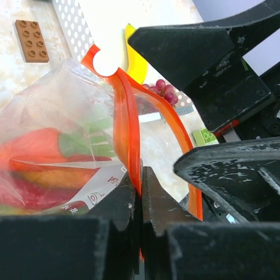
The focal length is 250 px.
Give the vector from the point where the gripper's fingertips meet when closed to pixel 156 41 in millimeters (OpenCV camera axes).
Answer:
(10, -82, 11)

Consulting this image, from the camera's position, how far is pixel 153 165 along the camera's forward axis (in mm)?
443

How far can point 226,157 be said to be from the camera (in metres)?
0.09

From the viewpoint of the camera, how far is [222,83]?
0.637 feet

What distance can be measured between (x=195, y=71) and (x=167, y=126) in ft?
1.01

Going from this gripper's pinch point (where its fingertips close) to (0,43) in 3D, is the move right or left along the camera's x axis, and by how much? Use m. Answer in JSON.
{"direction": "left", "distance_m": 0.195}

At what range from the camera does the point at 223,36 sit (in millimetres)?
167

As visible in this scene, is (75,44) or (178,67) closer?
(178,67)

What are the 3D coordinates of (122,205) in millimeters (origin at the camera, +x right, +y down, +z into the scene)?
(-6, 23, 87)

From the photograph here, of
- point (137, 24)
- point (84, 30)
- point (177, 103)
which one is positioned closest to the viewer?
point (84, 30)

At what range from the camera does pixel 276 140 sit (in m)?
0.10

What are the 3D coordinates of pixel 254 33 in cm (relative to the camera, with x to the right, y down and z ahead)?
(7.9, -7.3, 17.3)

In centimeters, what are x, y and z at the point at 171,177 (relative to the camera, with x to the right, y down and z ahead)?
(5.8, 6.8, 46.1)

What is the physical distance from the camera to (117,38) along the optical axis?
479 mm

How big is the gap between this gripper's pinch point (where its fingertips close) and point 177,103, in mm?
344

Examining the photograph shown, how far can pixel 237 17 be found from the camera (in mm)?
174

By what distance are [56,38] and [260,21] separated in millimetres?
330

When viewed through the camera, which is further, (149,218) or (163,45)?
(163,45)

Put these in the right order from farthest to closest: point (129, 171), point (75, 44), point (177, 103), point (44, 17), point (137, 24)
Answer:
point (137, 24) → point (177, 103) → point (44, 17) → point (75, 44) → point (129, 171)

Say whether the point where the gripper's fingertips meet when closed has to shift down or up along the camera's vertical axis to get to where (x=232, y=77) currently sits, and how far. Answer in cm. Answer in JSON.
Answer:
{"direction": "up", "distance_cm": 6.7}

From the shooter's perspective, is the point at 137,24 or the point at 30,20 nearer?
the point at 30,20

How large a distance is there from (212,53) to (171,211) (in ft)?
0.43

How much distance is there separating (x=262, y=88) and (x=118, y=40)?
1.209ft

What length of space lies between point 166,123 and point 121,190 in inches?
15.40

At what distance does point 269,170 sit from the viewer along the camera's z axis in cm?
10.9

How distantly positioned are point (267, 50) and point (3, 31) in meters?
0.63

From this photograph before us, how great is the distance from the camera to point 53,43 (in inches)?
15.64
